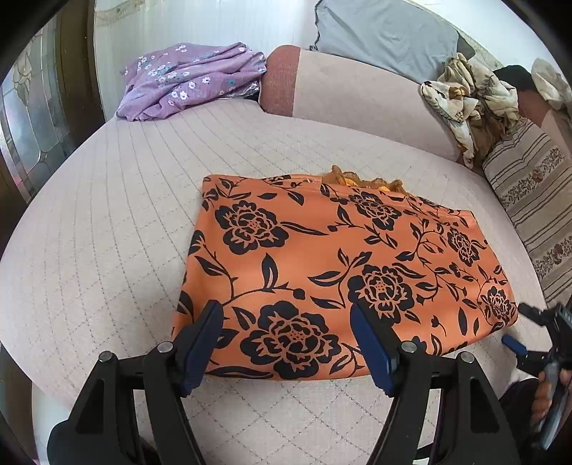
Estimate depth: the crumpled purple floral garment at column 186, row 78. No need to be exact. 42 cm
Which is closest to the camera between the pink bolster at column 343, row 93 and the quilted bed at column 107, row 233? the quilted bed
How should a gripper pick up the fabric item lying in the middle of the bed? Pinch an edge and lift gently
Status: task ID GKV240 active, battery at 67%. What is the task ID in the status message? GKV240
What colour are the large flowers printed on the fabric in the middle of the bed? Black
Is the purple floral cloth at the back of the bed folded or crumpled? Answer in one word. Crumpled
